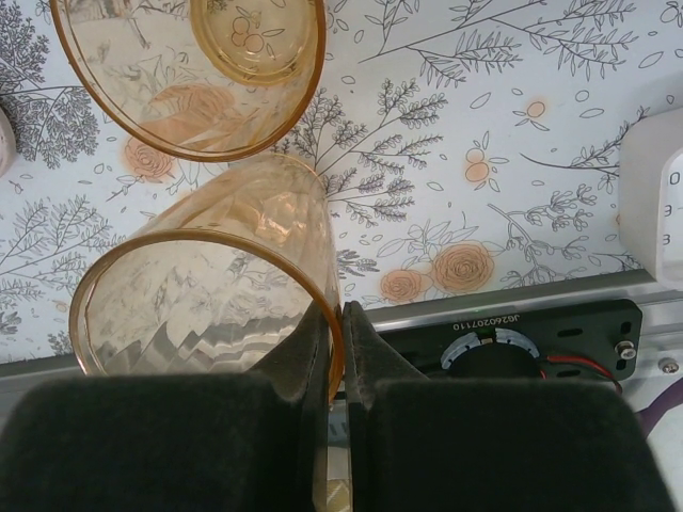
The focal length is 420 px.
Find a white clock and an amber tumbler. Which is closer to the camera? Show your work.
White clock: pixel (651, 173), depth ~ 20.0 cm
Amber tumbler: pixel (221, 274), depth ~ 17.5 cm
Compare the depths: 17.5 < 20.0
Answer: amber tumbler
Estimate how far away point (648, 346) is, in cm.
29.4
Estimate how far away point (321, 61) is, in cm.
12.8
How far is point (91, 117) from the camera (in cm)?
23.3
